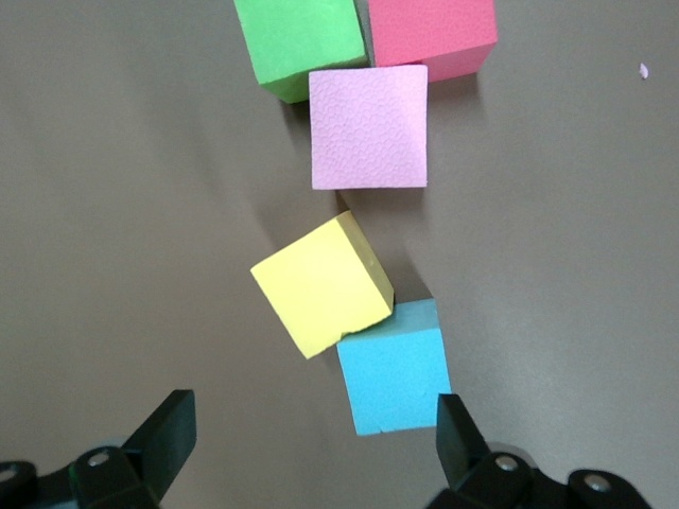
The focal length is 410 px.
After a left-right flip of the picture, where would the tilted yellow block located at [321, 284] sit relative to the red block located at [432, 38]: right or left?
Answer: Right.
If a robot wrongly reported which side of the red block located at [432, 38] the green cube located at [295, 42] is on, what did it report, left or right?
Answer: Right.
